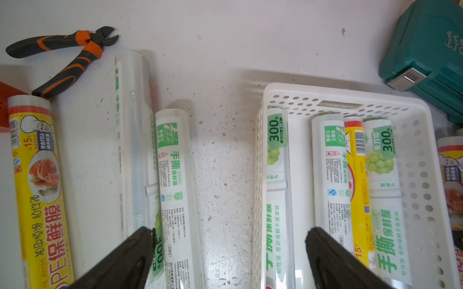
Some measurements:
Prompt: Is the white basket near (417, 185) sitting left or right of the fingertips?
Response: right

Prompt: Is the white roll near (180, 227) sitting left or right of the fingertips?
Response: left

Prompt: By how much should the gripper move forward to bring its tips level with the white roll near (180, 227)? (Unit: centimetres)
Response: 8

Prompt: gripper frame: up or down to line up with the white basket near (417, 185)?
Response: down

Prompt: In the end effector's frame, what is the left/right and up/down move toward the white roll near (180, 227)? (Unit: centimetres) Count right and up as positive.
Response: [-6, -10]

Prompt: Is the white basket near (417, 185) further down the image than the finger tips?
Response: no

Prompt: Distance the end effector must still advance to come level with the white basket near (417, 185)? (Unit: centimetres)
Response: 13

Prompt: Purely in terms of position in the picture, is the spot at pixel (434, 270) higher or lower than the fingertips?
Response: lower

